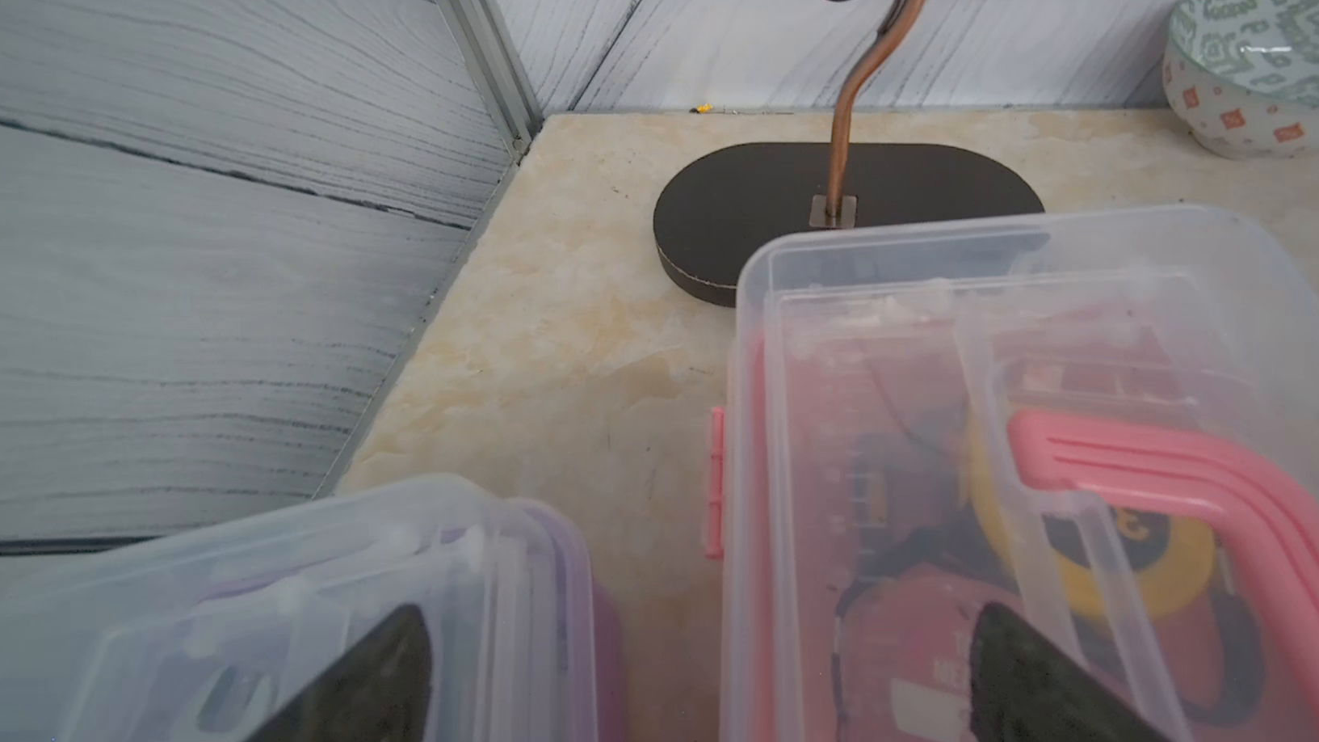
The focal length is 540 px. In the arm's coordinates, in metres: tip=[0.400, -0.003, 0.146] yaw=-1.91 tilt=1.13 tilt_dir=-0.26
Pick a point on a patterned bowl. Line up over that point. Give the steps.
Patterned bowl: pixel (1300, 68)
Where the gripper would land: (744, 686)
Error right in the picture: about 0.327 m
Error up in the picture: about 0.257 m
Picture right, in the arm's axes = (cos(yaw), sin(yaw)) = (cos(-1.91), sin(-1.91)) = (-0.333, -0.943)
Picture up, in the arm's axes = (-sin(yaw), cos(yaw)) = (0.943, -0.333)
Move = error right * picture right + error up * picture up = 0.327 * (-0.333, -0.943) + 0.257 * (0.943, -0.333) = (0.133, -0.394) m
New position = tip + move = (0.400, -0.003) + (0.133, -0.394) = (0.533, -0.397) m
Distance to move = sqrt(0.133^2 + (-0.394)^2) = 0.416 m
Lined up to begin with (within 0.02 m)? 0.416 >= 0.02, so no
